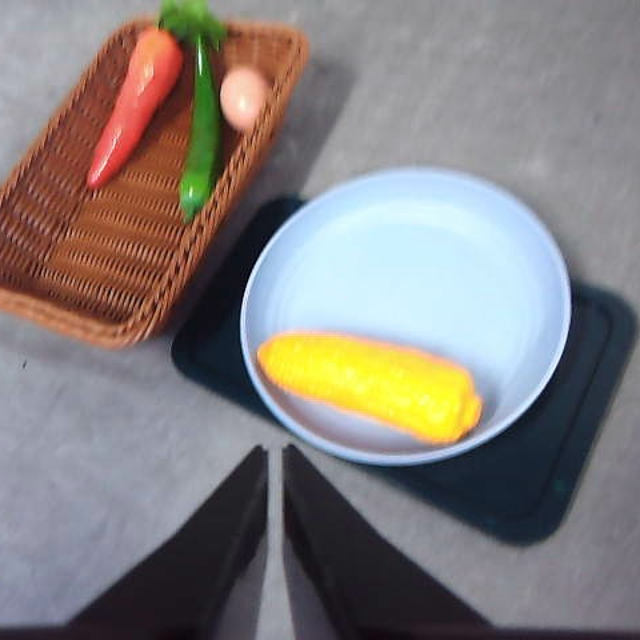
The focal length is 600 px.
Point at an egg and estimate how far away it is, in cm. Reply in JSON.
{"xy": [244, 98], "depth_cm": 47.0}
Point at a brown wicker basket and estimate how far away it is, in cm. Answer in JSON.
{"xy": [87, 252], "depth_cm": 48.8}
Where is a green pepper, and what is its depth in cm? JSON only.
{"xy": [202, 135], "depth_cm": 47.2}
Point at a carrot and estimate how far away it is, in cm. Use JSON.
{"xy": [135, 100], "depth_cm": 50.1}
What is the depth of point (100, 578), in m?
0.371
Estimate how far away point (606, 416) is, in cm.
34.0
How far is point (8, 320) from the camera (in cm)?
49.2
